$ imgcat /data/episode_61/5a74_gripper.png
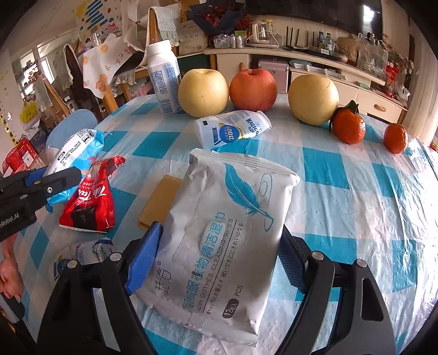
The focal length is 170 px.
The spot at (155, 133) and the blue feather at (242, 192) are 188 millimetres apart.
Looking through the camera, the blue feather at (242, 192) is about 107 millimetres away.
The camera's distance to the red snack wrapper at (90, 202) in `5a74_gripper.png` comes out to 145 millimetres.
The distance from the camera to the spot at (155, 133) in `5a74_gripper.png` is 239 millimetres.
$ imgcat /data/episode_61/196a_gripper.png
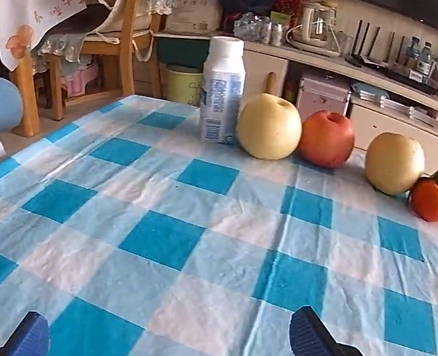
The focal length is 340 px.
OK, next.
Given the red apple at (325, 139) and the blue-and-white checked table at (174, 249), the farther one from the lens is the red apple.
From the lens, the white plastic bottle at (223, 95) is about 397 millimetres away.
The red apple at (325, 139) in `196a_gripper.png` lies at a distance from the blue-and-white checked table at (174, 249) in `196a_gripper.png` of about 237 millimetres.
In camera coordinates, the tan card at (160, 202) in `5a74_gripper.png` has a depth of 153 millimetres.
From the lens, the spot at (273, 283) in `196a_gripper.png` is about 242 millimetres away.
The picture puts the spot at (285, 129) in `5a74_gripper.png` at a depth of 210 millimetres.
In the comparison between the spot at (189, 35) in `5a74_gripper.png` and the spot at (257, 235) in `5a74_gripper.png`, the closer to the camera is the spot at (257, 235) in `5a74_gripper.png`.
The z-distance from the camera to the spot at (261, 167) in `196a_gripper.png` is 394 millimetres.
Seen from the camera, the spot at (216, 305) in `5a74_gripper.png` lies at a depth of 75 millimetres.
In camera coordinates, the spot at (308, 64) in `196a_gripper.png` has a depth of 1392 millimetres.
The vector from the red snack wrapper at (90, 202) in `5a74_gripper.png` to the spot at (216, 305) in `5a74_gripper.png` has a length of 161 millimetres.
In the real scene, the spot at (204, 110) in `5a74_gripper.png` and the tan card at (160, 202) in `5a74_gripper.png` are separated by 146 millimetres, point to point.
